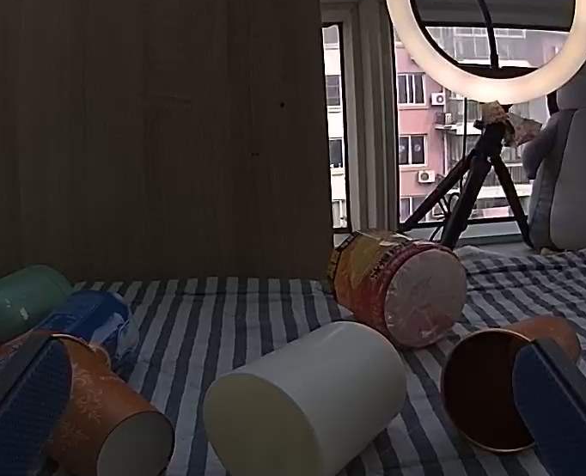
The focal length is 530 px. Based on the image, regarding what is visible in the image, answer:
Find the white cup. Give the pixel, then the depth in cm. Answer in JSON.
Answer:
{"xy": [309, 408], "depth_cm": 22.4}

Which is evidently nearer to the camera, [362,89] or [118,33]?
[118,33]

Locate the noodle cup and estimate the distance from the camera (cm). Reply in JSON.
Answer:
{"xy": [399, 298], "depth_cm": 38.4}

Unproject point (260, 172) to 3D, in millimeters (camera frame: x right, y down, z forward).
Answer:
(-36, -73, 589)

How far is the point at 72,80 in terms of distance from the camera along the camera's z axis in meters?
0.574

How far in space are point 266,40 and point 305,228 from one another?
0.218m

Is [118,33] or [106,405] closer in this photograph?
[106,405]

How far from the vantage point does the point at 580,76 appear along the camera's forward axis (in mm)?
584

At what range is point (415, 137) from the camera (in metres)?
0.687

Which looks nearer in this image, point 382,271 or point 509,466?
point 509,466

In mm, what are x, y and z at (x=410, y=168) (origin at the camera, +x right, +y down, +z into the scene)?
(157, -91, 696)

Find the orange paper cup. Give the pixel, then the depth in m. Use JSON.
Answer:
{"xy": [112, 414], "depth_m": 0.233}

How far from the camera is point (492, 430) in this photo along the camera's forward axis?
276mm

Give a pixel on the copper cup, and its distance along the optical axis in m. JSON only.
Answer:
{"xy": [494, 393], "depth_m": 0.288}

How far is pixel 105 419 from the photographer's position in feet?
0.758

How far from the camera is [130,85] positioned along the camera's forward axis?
22.67 inches

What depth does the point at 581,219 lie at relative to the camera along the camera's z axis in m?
0.601

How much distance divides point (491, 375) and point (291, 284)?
0.956 feet

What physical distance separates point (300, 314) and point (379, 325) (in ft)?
0.350

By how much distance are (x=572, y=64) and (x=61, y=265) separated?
2.036 feet

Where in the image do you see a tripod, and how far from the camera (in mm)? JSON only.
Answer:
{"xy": [489, 147], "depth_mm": 586}

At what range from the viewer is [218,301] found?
20.37 inches
